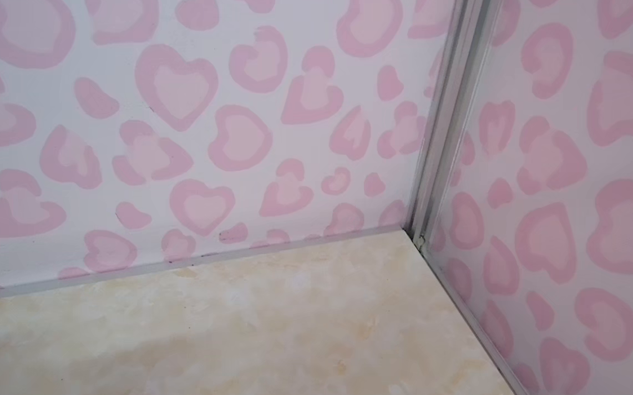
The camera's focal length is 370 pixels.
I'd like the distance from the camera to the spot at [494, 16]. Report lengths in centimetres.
39.1 centimetres
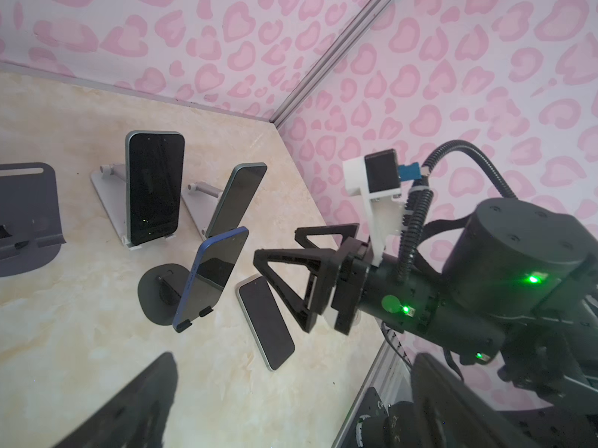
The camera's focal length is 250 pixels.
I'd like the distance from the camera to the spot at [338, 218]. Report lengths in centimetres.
82.1 centimetres
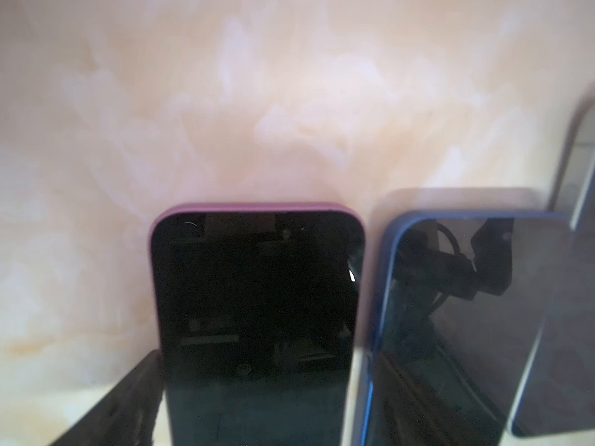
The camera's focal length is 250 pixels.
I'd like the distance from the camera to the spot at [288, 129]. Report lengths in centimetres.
8.4 centimetres
